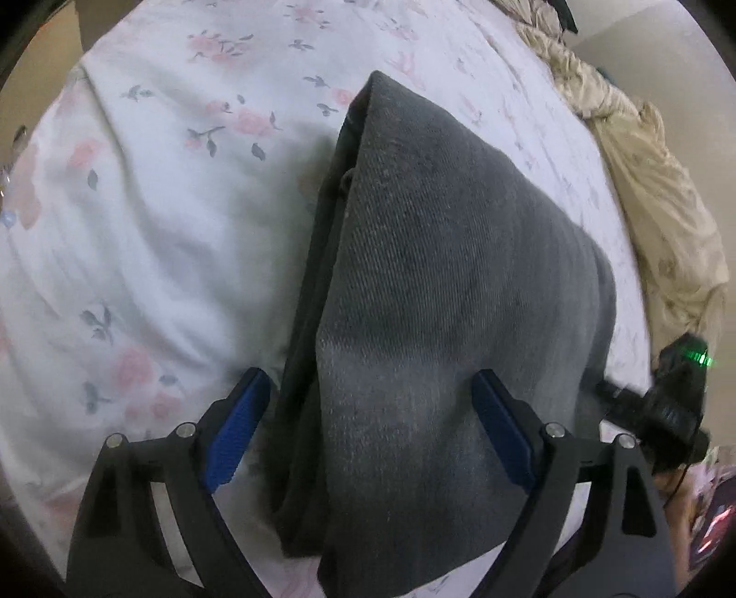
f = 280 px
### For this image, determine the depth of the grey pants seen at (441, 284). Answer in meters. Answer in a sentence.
The grey pants seen at (441, 284) appears at a camera distance of 0.10 m.

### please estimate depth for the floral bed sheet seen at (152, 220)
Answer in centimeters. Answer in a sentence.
Relative to the camera, the floral bed sheet seen at (152, 220) sits at a depth of 9 cm.

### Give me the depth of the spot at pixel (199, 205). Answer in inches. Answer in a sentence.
The spot at pixel (199, 205) lies at roughly 4 in from the camera.

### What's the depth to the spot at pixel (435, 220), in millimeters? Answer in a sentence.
The depth of the spot at pixel (435, 220) is 94 mm.

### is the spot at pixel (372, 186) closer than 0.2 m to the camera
yes

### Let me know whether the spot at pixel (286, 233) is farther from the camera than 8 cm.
yes

